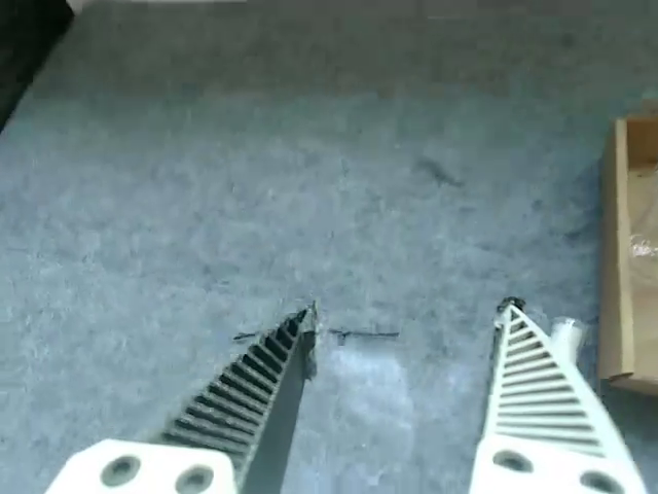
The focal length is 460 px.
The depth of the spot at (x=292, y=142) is thirty-seven centimetres.
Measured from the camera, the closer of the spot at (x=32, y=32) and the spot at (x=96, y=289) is the spot at (x=96, y=289).
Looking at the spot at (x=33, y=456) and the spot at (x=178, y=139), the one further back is the spot at (x=178, y=139).
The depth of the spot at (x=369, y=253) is thirty-two centimetres.
